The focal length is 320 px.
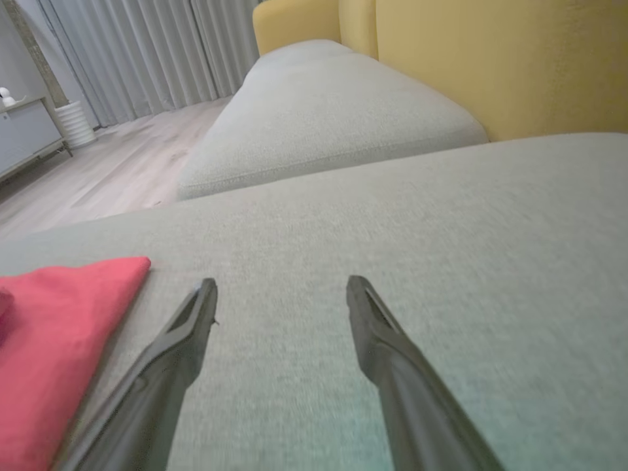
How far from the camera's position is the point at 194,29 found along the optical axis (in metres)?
3.151

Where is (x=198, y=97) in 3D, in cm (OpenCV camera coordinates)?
(-124.4, -148.1, 346.3)

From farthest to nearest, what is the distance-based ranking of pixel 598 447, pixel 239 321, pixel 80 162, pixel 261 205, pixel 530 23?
1. pixel 80 162
2. pixel 530 23
3. pixel 261 205
4. pixel 239 321
5. pixel 598 447

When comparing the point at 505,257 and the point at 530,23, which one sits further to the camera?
the point at 530,23

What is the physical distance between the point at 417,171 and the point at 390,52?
1.056 m

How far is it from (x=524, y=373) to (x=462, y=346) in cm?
2.6

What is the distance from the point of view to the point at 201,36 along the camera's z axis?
3189 millimetres

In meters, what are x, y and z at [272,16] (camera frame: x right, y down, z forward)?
(-0.305, -1.579, 2.412)

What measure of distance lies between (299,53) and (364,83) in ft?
3.576

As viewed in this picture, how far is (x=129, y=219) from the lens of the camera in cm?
36.0

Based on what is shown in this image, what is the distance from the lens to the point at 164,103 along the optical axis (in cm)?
346.3

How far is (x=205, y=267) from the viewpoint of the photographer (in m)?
0.239

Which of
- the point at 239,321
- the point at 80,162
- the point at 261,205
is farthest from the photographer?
the point at 80,162

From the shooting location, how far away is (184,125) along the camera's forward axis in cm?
268.5

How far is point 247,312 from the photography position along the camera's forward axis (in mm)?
194

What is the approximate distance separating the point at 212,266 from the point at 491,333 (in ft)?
0.597

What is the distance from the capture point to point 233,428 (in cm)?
13.8

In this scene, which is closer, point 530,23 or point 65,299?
point 65,299

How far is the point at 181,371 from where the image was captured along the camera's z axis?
0.071m

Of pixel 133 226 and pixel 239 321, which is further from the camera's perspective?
pixel 133 226

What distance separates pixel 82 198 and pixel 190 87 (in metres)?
2.248

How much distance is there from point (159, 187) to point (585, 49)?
5.137ft

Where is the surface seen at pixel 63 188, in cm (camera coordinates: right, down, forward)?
(-156.8, -30.5, 186.8)
